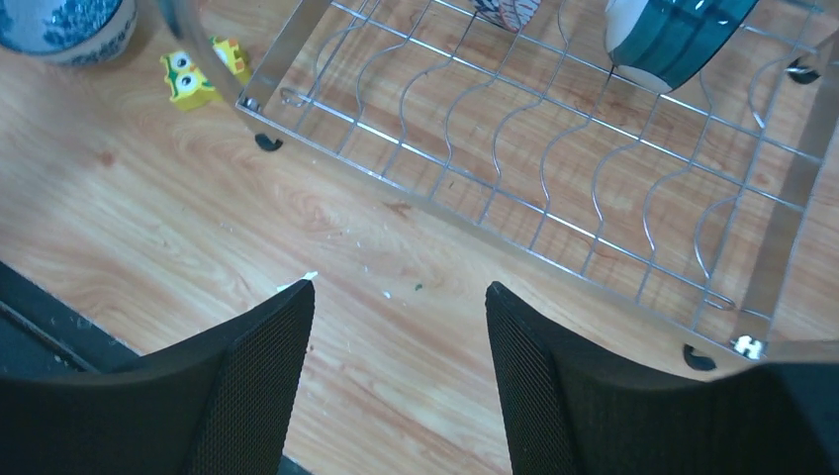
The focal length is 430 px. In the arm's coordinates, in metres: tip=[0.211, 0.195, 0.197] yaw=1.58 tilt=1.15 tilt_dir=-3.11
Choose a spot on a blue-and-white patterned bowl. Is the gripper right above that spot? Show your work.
Blue-and-white patterned bowl: at (88, 42)
Going straight down, the gripper lands at: (420, 328)
Gap right in the image: about -0.259 m
Gap up in the image: about 0.217 m
Image right, in the arm's axes = (cos(yaw), sin(yaw)) = (cos(1.58), sin(1.58)) = (-0.009, 1.000)
Image up, in the arm's axes = (-sin(yaw), cos(yaw)) = (-1.000, -0.009)
Move = gap right * image right + gap up * image up = -0.259 * (-0.009, 1.000) + 0.217 * (-1.000, -0.009) = (-0.215, -0.261) m
Target = tip + move = (0.211, 0.195) + (-0.215, -0.261) = (-0.004, -0.066) m
Distance to move = sqrt((-0.215)^2 + (-0.261)^2) = 0.338 m
Lined up (within 0.02 m)? 0.338 >= 0.02, so no
